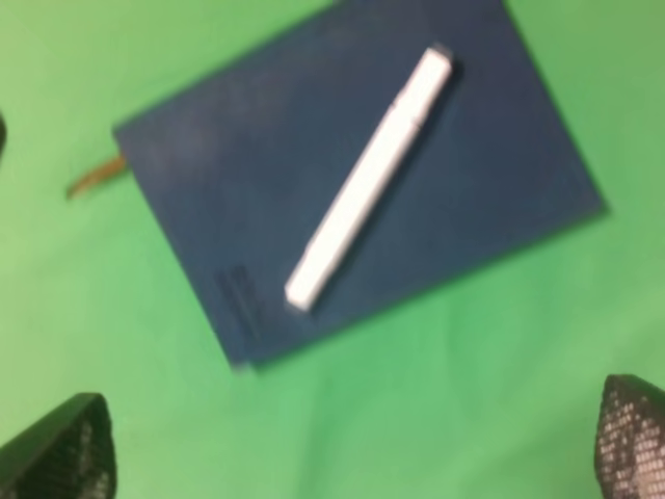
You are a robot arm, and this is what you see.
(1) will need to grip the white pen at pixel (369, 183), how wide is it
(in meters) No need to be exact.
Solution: Something like 0.02 m.
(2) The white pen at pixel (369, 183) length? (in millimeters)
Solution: It comes to about 151 mm.
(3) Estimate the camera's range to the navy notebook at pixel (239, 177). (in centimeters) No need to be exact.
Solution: About 34 cm from the camera.
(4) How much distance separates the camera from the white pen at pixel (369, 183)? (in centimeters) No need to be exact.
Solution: Approximately 32 cm.
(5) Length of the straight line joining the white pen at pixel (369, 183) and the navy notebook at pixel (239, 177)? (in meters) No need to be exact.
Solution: Roughly 0.07 m.
